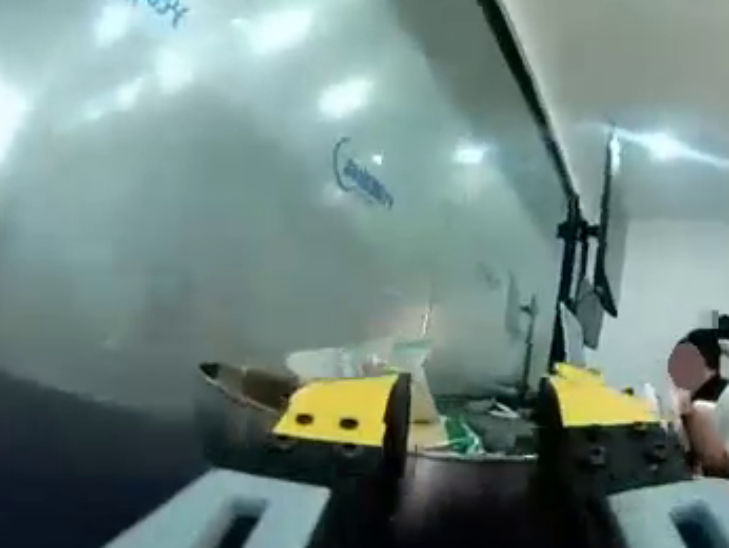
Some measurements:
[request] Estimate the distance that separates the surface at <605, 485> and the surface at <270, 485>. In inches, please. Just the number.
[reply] 2.4
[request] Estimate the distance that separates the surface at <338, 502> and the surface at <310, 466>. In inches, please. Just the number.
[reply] 0.4
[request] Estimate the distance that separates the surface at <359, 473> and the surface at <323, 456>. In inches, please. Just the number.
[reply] 0.4
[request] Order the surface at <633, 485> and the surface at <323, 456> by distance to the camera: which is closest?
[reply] surface at <633, 485>
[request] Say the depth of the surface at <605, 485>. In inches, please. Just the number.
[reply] 2.7
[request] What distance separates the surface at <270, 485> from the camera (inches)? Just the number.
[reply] 3.0
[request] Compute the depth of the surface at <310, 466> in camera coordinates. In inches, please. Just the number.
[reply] 3.3
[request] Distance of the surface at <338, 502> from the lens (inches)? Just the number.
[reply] 2.9
